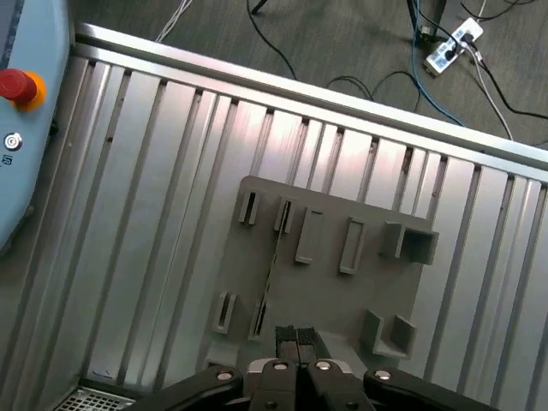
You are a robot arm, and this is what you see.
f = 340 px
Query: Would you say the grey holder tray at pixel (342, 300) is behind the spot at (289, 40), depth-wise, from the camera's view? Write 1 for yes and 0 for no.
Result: 0
